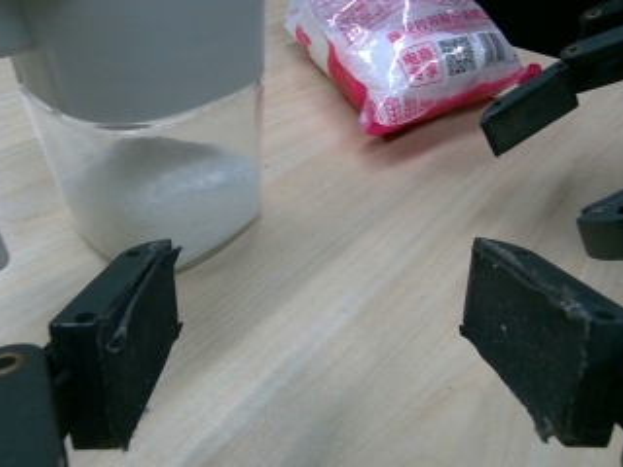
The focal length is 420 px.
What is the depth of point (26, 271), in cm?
16.2
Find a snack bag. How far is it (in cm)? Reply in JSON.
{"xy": [415, 55], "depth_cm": 24.2}
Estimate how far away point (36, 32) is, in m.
0.104
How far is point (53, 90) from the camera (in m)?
0.115
